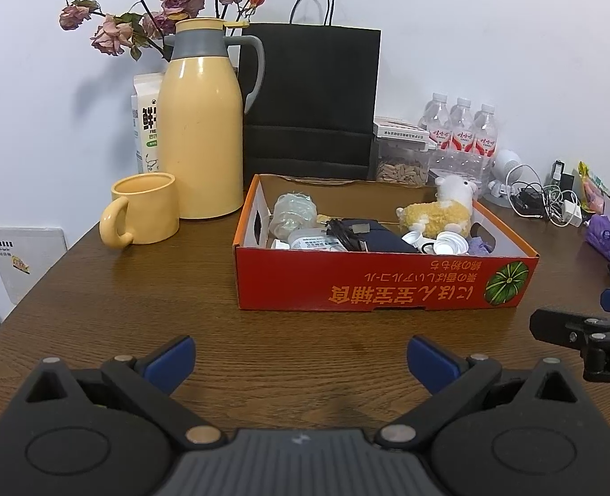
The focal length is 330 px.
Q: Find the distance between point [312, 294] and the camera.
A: That's 30.8 centimeters.
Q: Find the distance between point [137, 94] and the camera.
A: That's 48.1 centimeters.
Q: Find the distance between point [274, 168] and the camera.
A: That's 62.0 centimeters.
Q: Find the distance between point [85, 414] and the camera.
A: That's 5.4 centimeters.
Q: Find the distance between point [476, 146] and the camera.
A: That's 65.7 centimeters.
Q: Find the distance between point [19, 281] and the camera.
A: That's 85.8 centimeters.
